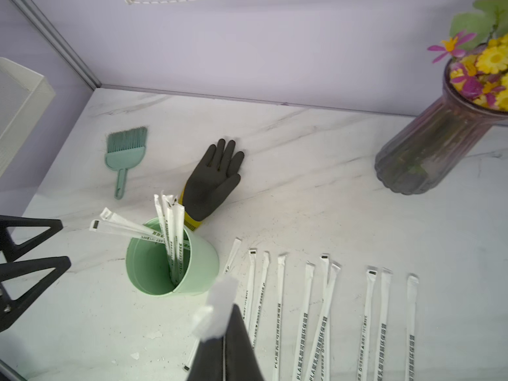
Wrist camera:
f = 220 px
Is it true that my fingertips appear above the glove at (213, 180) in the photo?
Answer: No.
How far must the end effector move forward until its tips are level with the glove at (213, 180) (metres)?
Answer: Close to 0.388 metres.
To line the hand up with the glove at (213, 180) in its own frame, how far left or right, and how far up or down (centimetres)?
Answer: Move the gripper 2.2 centimetres left and 11.1 centimetres down.
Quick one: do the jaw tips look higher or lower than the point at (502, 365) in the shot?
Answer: In the shot, the jaw tips appear higher than the point at (502, 365).
